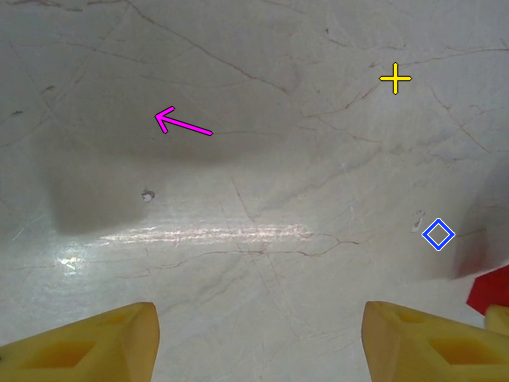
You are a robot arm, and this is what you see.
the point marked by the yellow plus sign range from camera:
0.139 m
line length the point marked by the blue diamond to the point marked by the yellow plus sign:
0.095 m
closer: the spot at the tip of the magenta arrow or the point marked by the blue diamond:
the spot at the tip of the magenta arrow
